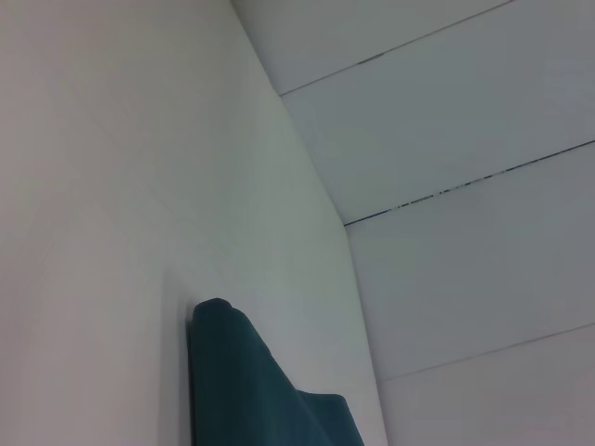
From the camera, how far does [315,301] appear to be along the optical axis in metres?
0.748

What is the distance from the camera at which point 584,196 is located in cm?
105.1

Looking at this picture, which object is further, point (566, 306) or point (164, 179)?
point (566, 306)

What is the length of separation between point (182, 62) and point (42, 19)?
22.2 cm

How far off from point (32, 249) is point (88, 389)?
0.230 feet

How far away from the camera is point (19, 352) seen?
0.764 feet

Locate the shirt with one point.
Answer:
(251, 389)

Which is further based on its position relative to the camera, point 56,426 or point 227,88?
point 227,88

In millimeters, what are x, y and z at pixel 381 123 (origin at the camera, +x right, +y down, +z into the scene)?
(164, -187, 1029)

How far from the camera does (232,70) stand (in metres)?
0.726

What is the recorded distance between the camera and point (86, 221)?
0.309 m

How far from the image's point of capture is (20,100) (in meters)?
0.289

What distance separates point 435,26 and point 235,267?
0.603 meters

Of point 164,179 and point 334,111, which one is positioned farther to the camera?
point 334,111

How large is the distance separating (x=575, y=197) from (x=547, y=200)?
4.7 centimetres

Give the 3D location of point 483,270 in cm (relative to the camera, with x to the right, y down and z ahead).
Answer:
(35.3, 8.2, 104.5)

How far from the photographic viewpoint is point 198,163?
0.500 meters

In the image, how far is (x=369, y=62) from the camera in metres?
0.941
